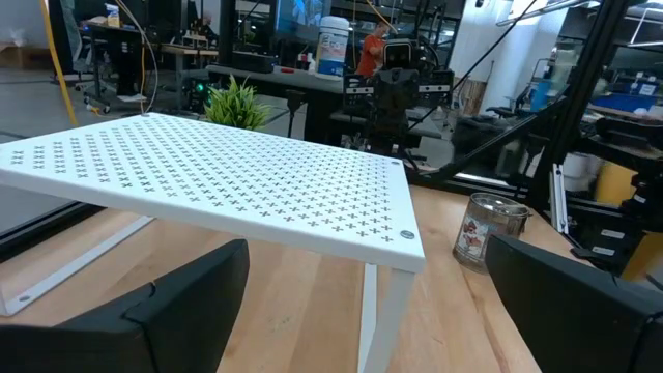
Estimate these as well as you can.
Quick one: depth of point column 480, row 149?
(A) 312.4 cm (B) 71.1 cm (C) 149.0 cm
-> B
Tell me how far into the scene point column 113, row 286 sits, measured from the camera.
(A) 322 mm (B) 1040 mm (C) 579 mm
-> A
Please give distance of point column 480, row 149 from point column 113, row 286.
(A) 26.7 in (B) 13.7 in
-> A
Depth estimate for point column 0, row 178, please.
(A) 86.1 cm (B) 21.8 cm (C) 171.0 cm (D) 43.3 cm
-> B
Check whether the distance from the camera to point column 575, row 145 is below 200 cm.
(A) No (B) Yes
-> B
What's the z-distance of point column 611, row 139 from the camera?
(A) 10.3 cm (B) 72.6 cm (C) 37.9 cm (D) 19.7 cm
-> B
